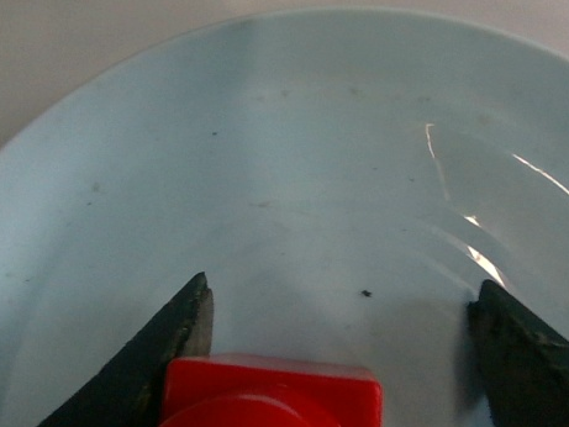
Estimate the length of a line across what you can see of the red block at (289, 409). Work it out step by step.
True size ~ 3.0 cm
Edges: (162, 409), (380, 409)
Size in the image = 380 - 162 = 218 px
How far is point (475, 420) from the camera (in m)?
0.09
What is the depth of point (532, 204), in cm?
10.5
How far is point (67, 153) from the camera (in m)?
0.12
